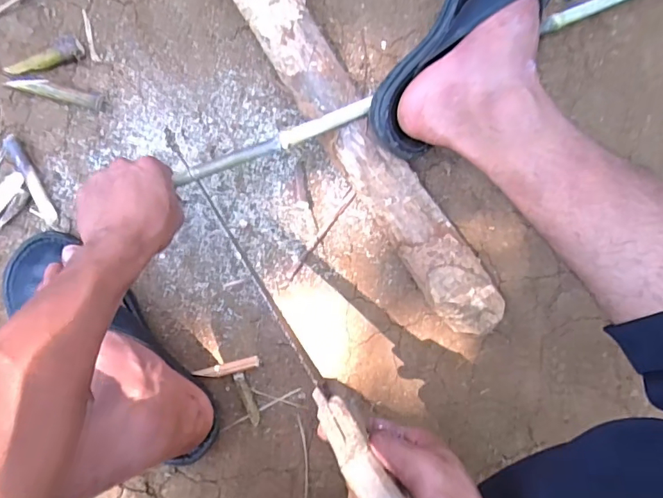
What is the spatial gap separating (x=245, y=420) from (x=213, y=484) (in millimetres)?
76

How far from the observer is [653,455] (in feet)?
1.12

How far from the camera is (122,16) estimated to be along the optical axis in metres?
0.53

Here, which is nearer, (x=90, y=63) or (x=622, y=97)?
(x=90, y=63)

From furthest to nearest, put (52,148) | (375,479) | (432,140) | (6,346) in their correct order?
(52,148) → (432,140) → (6,346) → (375,479)

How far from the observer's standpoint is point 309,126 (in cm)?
48.3

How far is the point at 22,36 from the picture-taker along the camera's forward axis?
0.52 metres

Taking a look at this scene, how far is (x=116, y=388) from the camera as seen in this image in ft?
1.42

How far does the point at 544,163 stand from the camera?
406 millimetres

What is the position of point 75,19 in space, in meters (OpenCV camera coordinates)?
(-0.274, -0.246, 0.526)

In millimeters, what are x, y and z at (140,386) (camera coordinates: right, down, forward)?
(-174, 124, 445)

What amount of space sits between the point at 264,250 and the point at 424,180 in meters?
0.20

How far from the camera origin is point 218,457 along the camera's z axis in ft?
1.81

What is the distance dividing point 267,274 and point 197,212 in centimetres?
10.4

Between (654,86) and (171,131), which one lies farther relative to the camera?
(654,86)

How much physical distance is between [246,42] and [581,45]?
0.41m

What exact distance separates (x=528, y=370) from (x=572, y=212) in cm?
28.3

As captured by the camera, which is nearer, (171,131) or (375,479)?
(375,479)

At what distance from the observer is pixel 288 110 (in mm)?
557

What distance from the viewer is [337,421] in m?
0.30

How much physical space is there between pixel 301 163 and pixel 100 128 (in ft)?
0.72

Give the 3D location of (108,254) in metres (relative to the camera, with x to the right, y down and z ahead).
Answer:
(-0.170, 0.004, 0.373)

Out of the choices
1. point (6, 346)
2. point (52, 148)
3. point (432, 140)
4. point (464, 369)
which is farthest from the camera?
point (464, 369)
